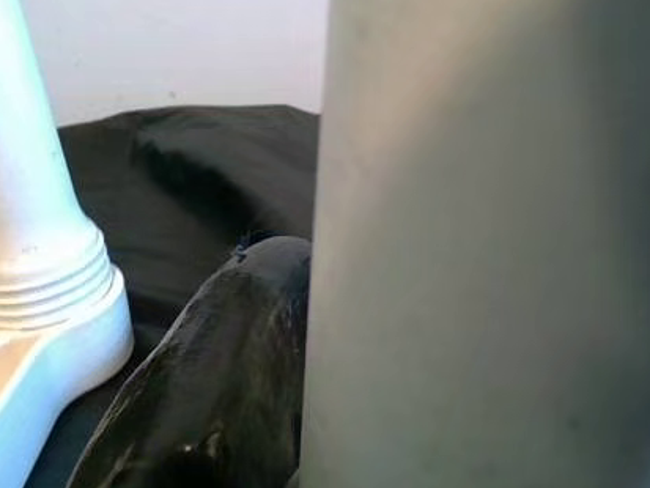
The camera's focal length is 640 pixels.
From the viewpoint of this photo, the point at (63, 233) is 10.0 in away.
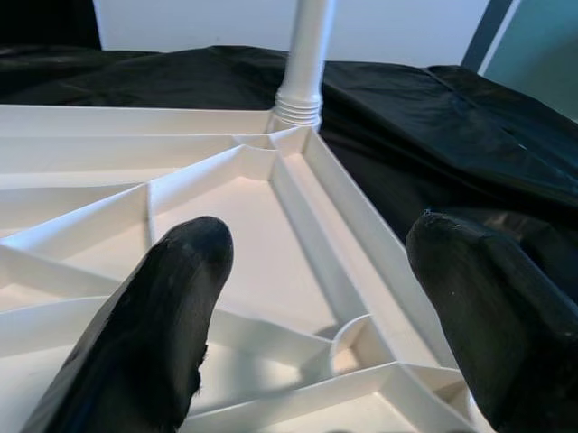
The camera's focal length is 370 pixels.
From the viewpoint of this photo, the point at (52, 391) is 2.2 in away.
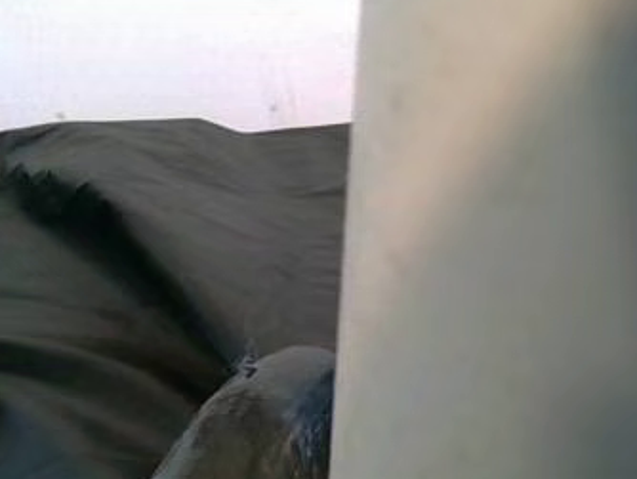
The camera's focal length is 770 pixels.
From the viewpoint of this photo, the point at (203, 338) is 10.3 in away.
